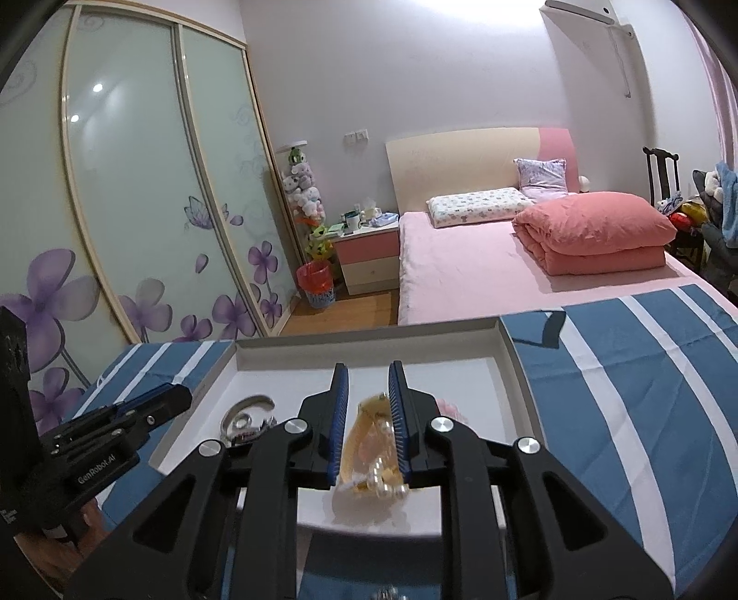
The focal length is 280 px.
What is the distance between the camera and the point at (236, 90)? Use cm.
The distance from the camera to the point at (236, 90) is 148.4 cm.

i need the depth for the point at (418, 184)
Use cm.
The point at (418, 184) lies at roughly 191.6 cm from the camera.

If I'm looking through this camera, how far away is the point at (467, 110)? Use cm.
From the viewpoint of this photo, the point at (467, 110) is 164.4 cm away.

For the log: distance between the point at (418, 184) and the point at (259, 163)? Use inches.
A straight line from the point at (418, 184) to the point at (259, 163) would be 46.4 in long.

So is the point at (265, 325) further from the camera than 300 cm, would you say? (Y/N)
N

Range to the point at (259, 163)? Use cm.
Measured from the camera, the point at (259, 163) is 182.7 cm away.

